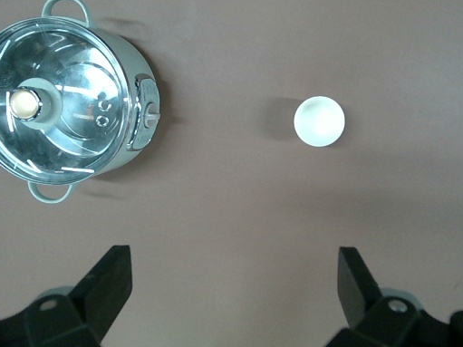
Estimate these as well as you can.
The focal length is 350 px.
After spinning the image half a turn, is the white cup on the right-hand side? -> no
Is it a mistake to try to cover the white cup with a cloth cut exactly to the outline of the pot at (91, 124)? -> no
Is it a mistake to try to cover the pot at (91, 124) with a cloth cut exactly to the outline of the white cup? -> yes
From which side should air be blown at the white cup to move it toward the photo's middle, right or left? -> right
